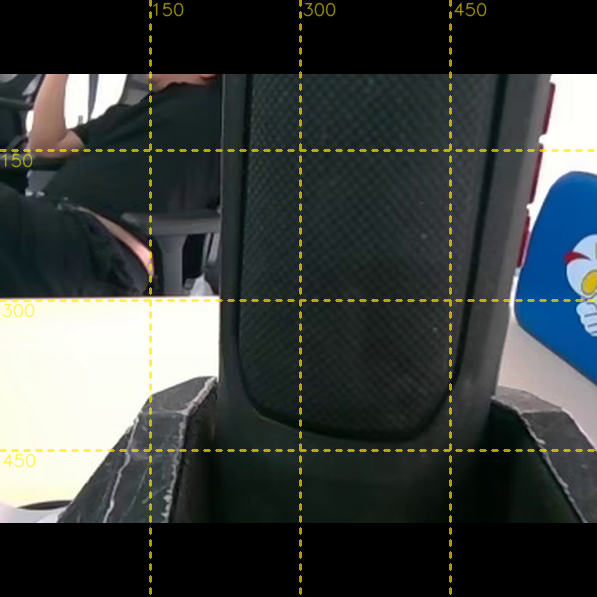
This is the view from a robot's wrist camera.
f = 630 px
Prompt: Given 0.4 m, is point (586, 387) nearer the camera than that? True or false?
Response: False

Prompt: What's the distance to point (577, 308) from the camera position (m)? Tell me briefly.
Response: 0.640 m from the camera.

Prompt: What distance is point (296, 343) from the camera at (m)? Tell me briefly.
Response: Approximately 0.064 m.

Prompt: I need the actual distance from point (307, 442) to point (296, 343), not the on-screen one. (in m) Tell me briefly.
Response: It's about 0.011 m.

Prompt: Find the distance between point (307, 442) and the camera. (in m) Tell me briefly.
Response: I'd say 0.067 m.

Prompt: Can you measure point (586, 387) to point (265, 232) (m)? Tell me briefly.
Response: About 0.619 m.

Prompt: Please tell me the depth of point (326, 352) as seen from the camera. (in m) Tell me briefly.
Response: Looks like 0.064 m.

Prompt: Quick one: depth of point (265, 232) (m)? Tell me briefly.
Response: The depth is 0.063 m.

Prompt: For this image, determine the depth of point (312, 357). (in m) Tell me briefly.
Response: It's about 0.064 m away.

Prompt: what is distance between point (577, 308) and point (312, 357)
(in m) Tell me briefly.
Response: Looks like 0.641 m.

